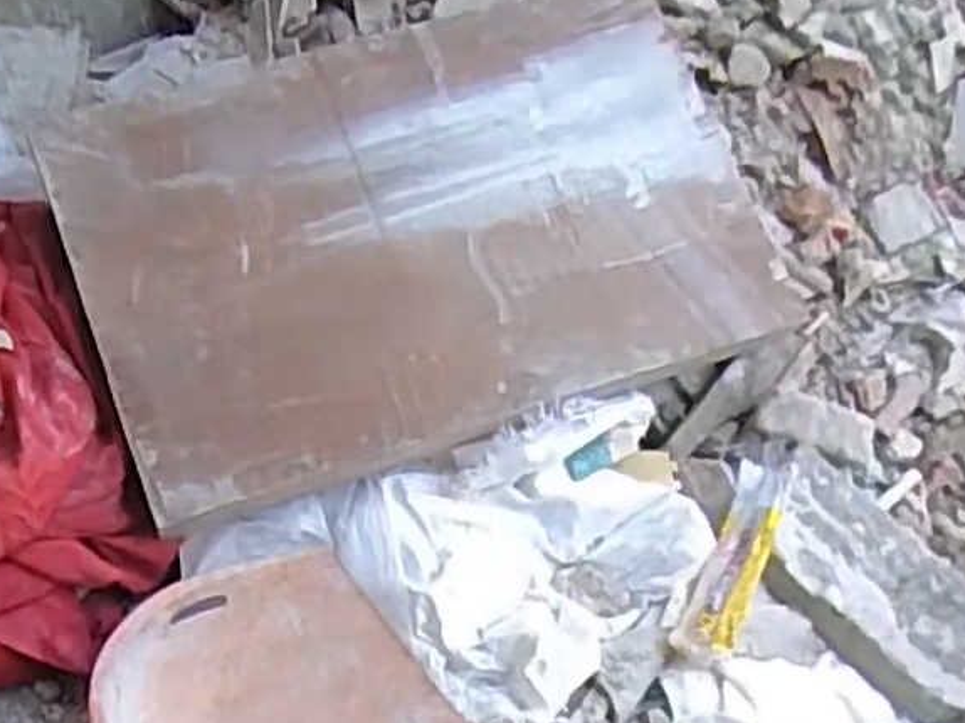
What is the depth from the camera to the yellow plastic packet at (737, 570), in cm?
160.4
